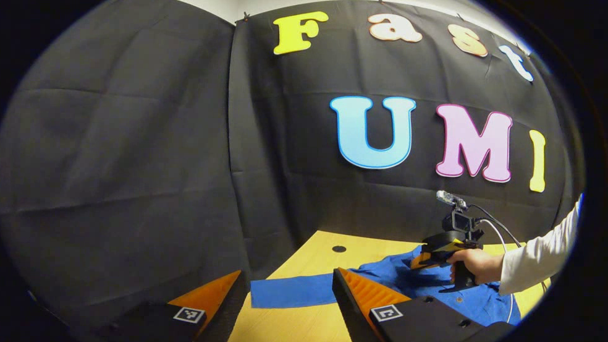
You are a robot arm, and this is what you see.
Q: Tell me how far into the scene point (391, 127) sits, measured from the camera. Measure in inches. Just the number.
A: 27.2
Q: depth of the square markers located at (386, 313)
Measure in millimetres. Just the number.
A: 64
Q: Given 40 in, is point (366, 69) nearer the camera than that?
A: Yes.
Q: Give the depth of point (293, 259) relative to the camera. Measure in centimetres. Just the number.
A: 62.7
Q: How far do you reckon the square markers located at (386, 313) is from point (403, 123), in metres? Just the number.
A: 0.750
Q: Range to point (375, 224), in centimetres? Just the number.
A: 78.2
